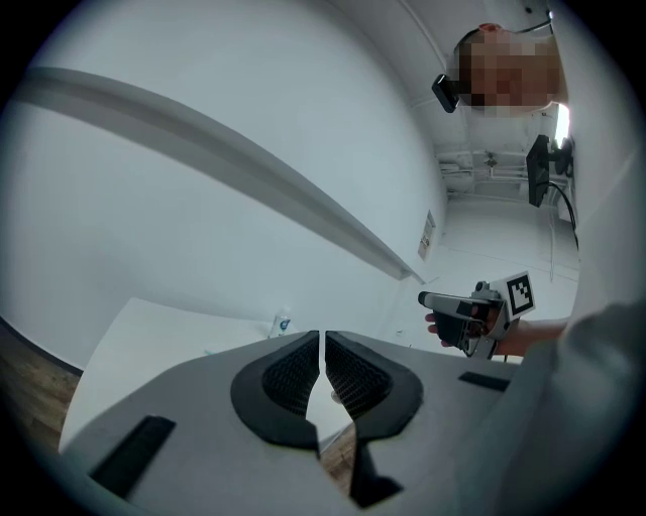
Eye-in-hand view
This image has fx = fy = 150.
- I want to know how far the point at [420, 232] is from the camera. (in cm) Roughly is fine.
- About 150 centimeters.
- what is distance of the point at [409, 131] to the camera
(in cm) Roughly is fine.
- Roughly 105 centimeters.
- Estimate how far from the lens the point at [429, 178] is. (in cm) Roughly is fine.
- The camera is 147 centimeters from the point at [429, 178].
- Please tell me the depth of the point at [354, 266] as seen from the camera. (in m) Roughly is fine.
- Maybe 1.15 meters.
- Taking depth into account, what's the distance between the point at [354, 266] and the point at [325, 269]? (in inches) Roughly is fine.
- 11 inches or so.
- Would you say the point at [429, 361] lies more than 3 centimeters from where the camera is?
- Yes
